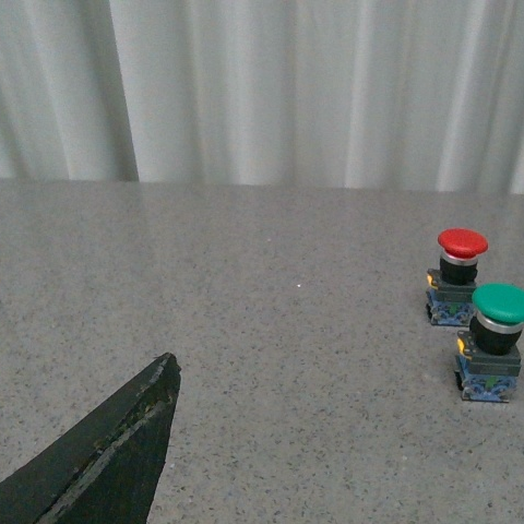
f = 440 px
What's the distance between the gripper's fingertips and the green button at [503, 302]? 189 mm
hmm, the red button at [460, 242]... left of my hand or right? Right
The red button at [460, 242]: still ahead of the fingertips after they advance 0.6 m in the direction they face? No
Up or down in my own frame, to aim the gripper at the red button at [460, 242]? Down
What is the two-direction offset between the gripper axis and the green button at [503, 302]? Right 104 mm and down 78 mm
